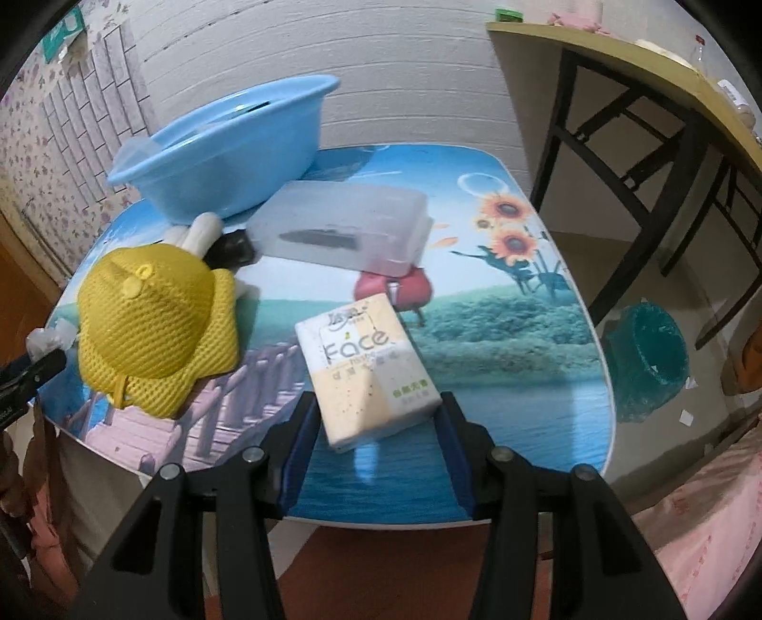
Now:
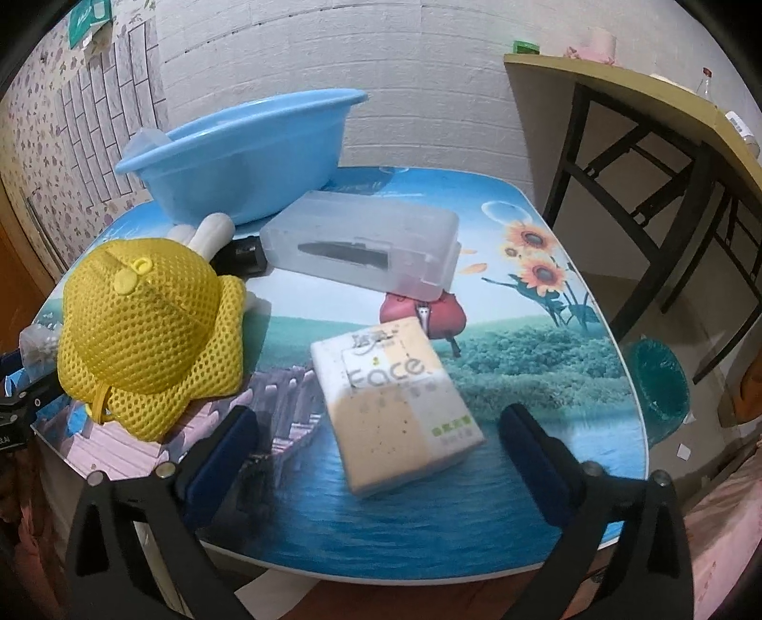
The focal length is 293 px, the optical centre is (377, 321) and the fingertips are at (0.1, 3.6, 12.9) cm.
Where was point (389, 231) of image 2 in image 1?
[358, 215]
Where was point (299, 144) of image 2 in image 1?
[277, 138]
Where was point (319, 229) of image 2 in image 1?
[296, 218]
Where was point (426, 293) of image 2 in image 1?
[394, 269]
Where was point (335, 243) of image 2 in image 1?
[310, 231]
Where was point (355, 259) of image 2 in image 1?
[328, 244]
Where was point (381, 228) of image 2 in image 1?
[350, 213]
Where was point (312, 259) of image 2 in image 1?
[292, 246]
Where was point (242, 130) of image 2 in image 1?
[221, 135]
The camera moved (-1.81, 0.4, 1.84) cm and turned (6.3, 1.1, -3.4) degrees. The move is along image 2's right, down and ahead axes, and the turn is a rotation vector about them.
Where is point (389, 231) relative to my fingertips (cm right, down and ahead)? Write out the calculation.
Match in image 1: (358, 215)
Lens distortion: small
Without the rotation = (358, 215) rotated by (-6.3, -1.1, 3.4) degrees = (358, 249)
Shift in x = 358 - 389 = -31 px
Pixels from centre = 358 - 377 = -19 px
Depth = (focal length * move right - pixels from centre * move ahead) / shift = (293 * (-1.81) - (-19) * 1.84) / (-31) = (-530.33 - (-34.96)) / (-31) = -495.37 / (-31) = 16.0 cm
Right of the camera: about 0.7 cm
Down from the camera: about -5.1 cm
Offset = (right, down, depth) - fingertips = (0.7, -5.1, 16.0) - (0.1, 3.6, 12.9) = (0.6, -8.7, 3.1) cm
Between the fingers? no
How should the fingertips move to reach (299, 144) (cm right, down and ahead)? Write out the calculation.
Match in image 1: (277, 138)
Lens distortion: too large to triangulate
Depth by eye: about 18.4 cm
Right of the camera: about -5.8 cm
Down from the camera: about -13.2 cm
Offset = (right, down, depth) - fingertips = (-5.8, -13.2, 18.4) - (0.1, 3.6, 12.9) = (-5.9, -16.8, 5.5) cm
Between the fingers? no
